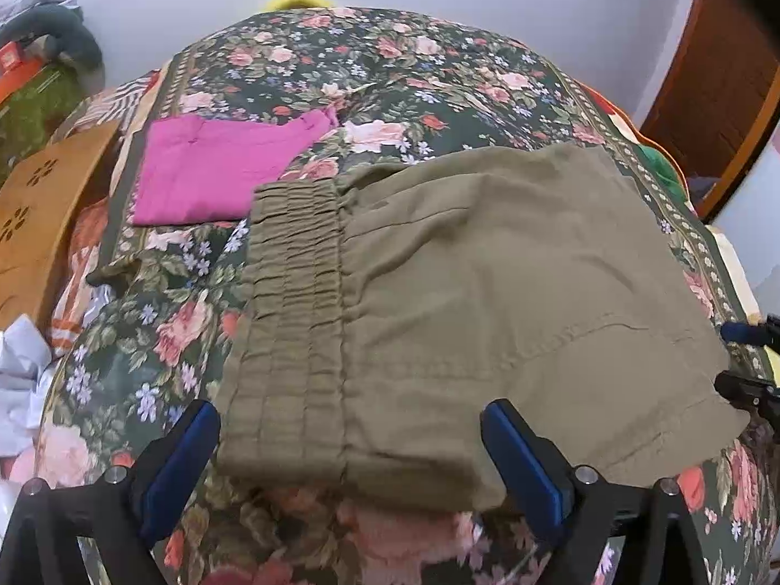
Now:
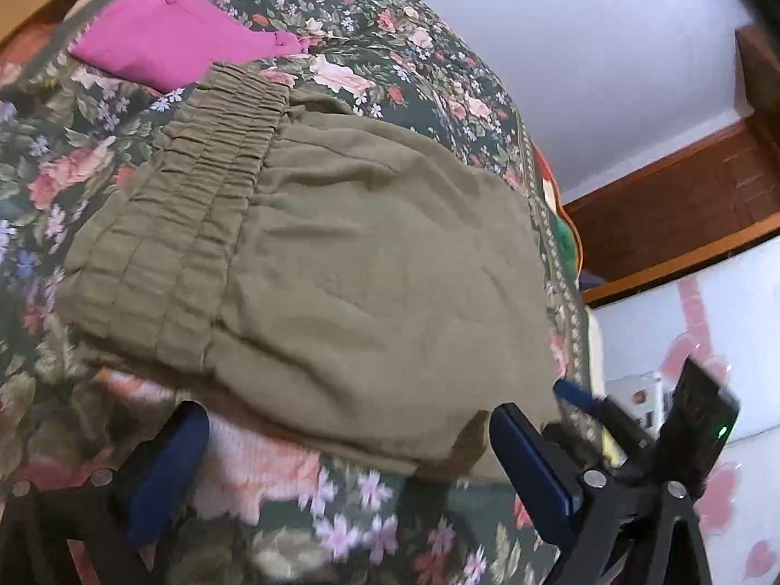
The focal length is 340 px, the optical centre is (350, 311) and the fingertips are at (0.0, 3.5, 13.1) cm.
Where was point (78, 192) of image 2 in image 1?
[197, 348]
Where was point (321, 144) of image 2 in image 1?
[386, 224]
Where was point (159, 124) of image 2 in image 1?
[239, 263]
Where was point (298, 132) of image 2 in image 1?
[360, 223]
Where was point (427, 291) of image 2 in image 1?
[535, 321]
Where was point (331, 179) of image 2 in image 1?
[408, 254]
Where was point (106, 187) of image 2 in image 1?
[218, 336]
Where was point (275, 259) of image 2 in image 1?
[381, 370]
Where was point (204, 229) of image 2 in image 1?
[312, 365]
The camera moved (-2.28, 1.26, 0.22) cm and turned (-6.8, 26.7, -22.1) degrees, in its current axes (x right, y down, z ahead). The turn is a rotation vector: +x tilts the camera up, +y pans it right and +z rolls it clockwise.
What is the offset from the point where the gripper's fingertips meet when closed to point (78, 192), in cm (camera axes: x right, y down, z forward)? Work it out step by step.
In image 1: (197, 348)
Lens distortion: too large to triangulate
Depth ≈ 11.5 cm
Right of the camera ≈ -12.9 cm
Down from the camera ≈ -5.7 cm
From the fingertips = (right, down, depth) − fingertips = (-12.9, -5.7, 11.5) − (0.0, 3.5, 13.1) = (-12.9, -9.2, -1.6) cm
Would closing now pinch that exact spot? no
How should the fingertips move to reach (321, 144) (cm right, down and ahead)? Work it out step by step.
In image 1: (386, 224)
Lens distortion: too large to triangulate
Depth ≈ 15.9 cm
Right of the camera ≈ -1.5 cm
Down from the camera ≈ -8.6 cm
From the fingertips = (right, down, depth) − fingertips = (-1.5, -8.6, 15.9) − (0.0, 3.5, 13.1) = (-1.5, -12.1, 2.8) cm
Would closing now pinch that exact spot? no
